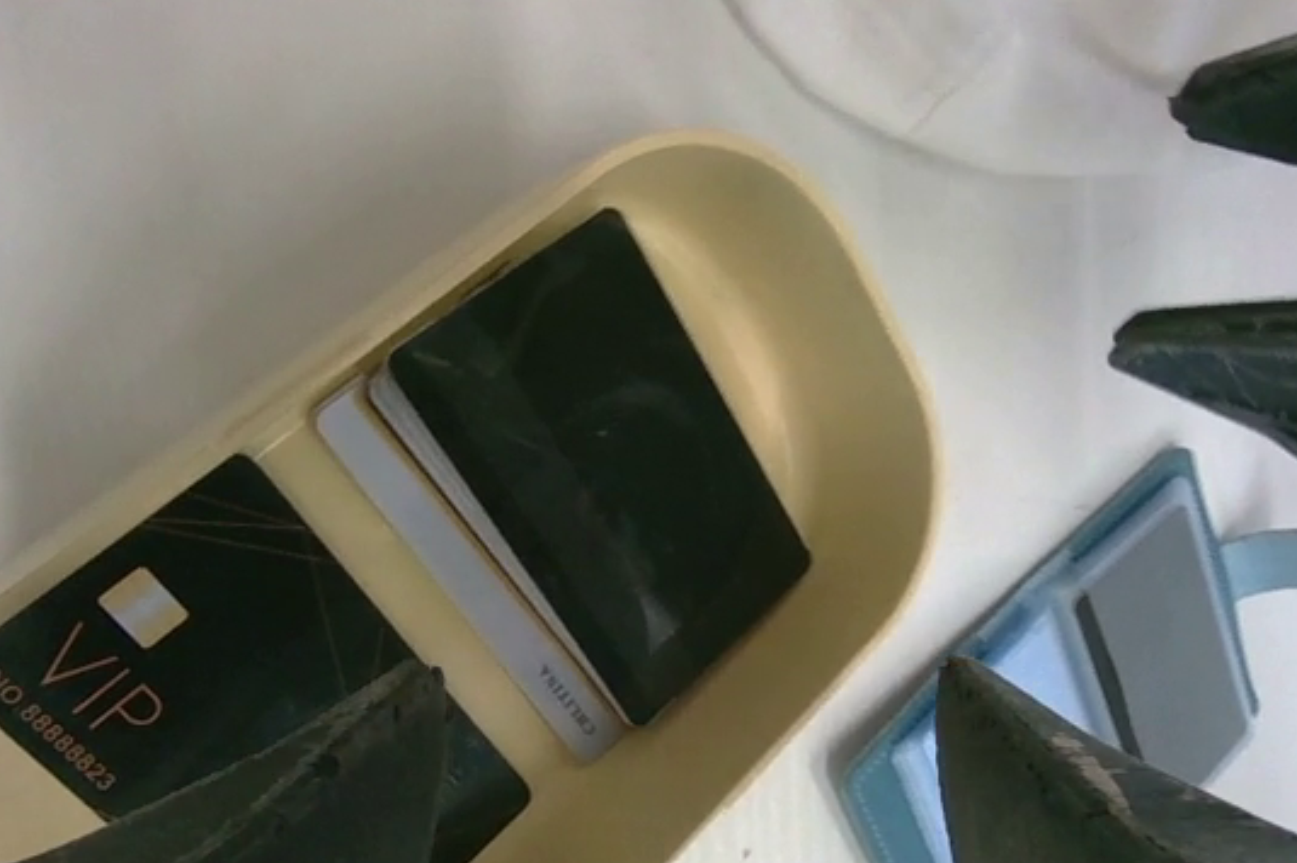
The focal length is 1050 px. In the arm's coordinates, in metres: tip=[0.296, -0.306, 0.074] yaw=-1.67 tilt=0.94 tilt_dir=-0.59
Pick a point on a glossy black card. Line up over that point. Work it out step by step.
Glossy black card: pixel (602, 454)
Going straight down, the gripper lands at: (525, 631)
Error right in the picture ≈ 0.013 m
Error up in the picture ≈ 0.032 m
Picture right, in the arm's axes = (cos(yaw), sin(yaw)) = (cos(-1.67), sin(-1.67)) = (-0.099, -0.995)
Picture up, in the arm's axes = (-sin(yaw), cos(yaw)) = (0.995, -0.099)
Move = error right · picture right + error up · picture up = 0.013 · (-0.099, -0.995) + 0.032 · (0.995, -0.099) = (0.031, -0.016) m
Target = tip + move = (0.296, -0.306) + (0.031, -0.016) = (0.327, -0.322) m
Distance to move = √(0.031² + (-0.016)²) = 0.035 m
Lined up before moving (within 0.02 m)? 0.035 ≥ 0.02, so no
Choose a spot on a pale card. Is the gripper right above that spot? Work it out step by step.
Pale card: pixel (456, 575)
Going straight down, the gripper lands at: (525, 631)
Error right in the picture ≈ -0.013 m
Error up in the picture ≈ 0.011 m
Picture right, in the arm's axes = (cos(yaw), sin(yaw)) = (cos(-1.67), sin(-1.67)) = (-0.099, -0.995)
Picture up, in the arm's axes = (-sin(yaw), cos(yaw)) = (0.995, -0.099)
Move = error right · picture right + error up · picture up = -0.013 · (-0.099, -0.995) + 0.011 · (0.995, -0.099) = (0.012, 0.012) m
Target = tip + move = (0.296, -0.306) + (0.012, 0.012) = (0.308, -0.294) m
Distance to move = √(0.012² + 0.012²) = 0.017 m
Lined up (within 0.02 m)? 0.017 < 0.02, so yes
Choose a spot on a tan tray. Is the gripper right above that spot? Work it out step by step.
Tan tray: pixel (869, 381)
Going straight down, the gripper lands at: (525, 631)
Error right in the picture ≈ 0.064 m
Error up in the picture ≈ 0.047 m
Picture right, in the arm's axes = (cos(yaw), sin(yaw)) = (cos(-1.67), sin(-1.67)) = (-0.099, -0.995)
Picture up, in the arm's axes = (-sin(yaw), cos(yaw)) = (0.995, -0.099)
Move = error right · picture right + error up · picture up = 0.064 · (-0.099, -0.995) + 0.047 · (0.995, -0.099) = (0.040, -0.068) m
Target = tip + move = (0.296, -0.306) + (0.040, -0.068) = (0.336, -0.374) m
Distance to move = √(0.040² + (-0.068)²) = 0.079 m
Lined up (within 0.02 m)? 0.079 ≥ 0.02, so no
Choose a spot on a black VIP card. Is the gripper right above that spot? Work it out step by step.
Black VIP card: pixel (202, 672)
Going straight down, the gripper lands at: (525, 631)
Error right in the picture ≈ -0.056 m
Error up in the picture ≈ -0.002 m
Picture right, in the arm's axes = (cos(yaw), sin(yaw)) = (cos(-1.67), sin(-1.67)) = (-0.099, -0.995)
Picture up, in the arm's axes = (-sin(yaw), cos(yaw)) = (0.995, -0.099)
Move = error right · picture right + error up · picture up = -0.056 · (-0.099, -0.995) + (-0.002) · (0.995, -0.099) = (0.004, 0.056) m
Target = tip + move = (0.296, -0.306) + (0.004, 0.056) = (0.300, -0.250) m
Distance to move = √(0.004² + 0.056²) = 0.056 m
Lined up (within 0.02 m)? 0.056 ≥ 0.02, so no
